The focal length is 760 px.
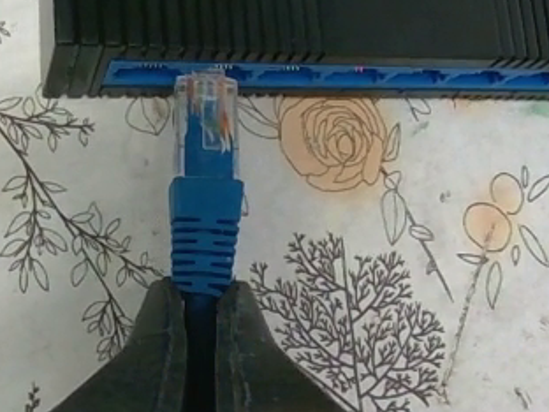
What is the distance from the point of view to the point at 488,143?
185 millimetres

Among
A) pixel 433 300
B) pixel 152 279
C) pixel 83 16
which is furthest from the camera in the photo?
pixel 433 300

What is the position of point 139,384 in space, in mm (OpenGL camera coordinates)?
(-17, -22, -92)

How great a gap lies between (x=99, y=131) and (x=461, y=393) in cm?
9.7

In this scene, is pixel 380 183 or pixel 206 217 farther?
pixel 380 183

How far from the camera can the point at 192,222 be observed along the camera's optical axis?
0.133 metres

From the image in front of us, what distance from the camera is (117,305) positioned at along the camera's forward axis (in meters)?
0.149

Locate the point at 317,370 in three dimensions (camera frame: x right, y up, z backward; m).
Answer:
(0.009, -0.034, -0.161)

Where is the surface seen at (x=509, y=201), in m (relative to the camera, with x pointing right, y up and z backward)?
(0.055, 0.001, -0.184)

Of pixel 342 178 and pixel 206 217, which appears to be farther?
pixel 342 178

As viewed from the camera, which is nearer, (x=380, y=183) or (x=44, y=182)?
(x=44, y=182)

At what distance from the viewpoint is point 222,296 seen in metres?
0.131

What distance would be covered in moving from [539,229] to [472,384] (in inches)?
1.61

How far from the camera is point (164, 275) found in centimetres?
15.3

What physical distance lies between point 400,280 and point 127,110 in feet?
0.230

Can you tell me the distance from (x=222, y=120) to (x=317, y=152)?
0.040m

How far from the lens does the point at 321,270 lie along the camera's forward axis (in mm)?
165

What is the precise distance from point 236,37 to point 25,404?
7.9 cm

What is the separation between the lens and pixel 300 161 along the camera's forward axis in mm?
168

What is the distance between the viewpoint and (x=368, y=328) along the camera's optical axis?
0.166 m

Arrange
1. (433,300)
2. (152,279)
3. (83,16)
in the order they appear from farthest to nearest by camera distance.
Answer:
1. (433,300)
2. (152,279)
3. (83,16)

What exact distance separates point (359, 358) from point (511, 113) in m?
0.072

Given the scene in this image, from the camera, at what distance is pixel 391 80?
0.160 metres
